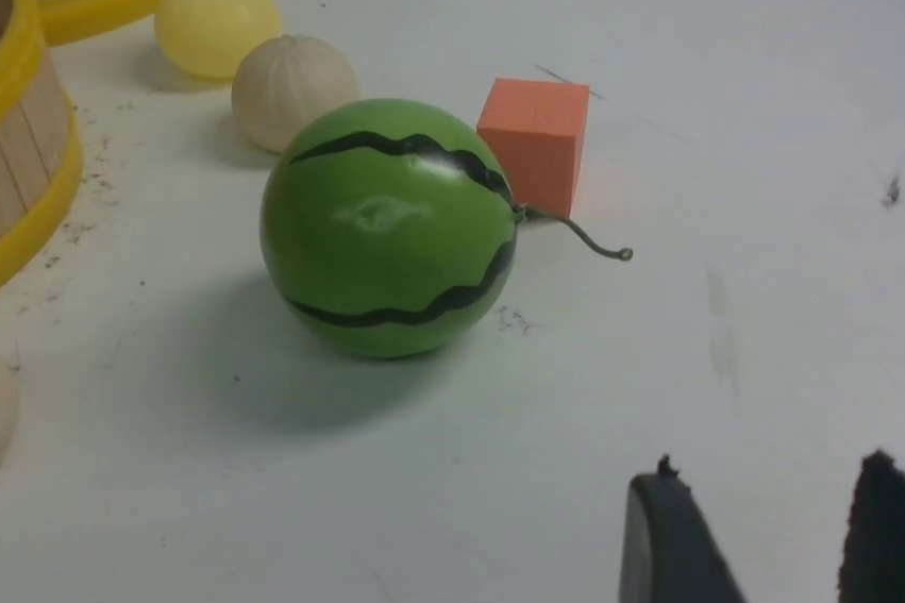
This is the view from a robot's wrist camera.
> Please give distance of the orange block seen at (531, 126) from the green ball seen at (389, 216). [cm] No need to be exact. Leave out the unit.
9
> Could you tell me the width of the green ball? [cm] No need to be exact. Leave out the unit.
7
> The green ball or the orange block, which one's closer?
green ball
